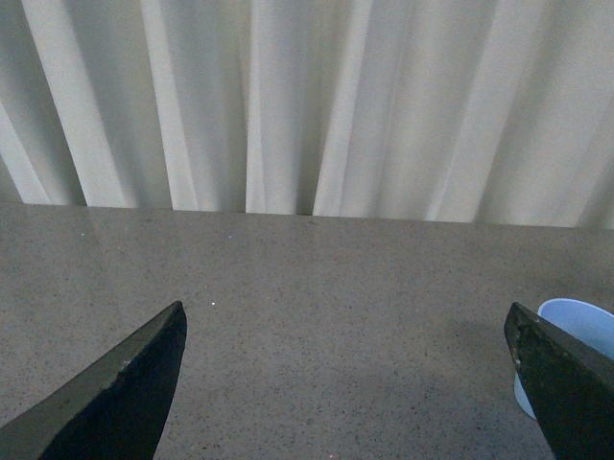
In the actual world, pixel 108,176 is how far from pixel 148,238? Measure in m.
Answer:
0.136 m
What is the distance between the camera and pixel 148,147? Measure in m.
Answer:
0.640 m
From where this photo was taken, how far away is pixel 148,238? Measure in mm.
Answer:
601 mm
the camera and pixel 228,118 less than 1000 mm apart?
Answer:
yes
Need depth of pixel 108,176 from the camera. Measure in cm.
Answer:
63.7 cm
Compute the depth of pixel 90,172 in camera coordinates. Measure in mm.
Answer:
637 mm
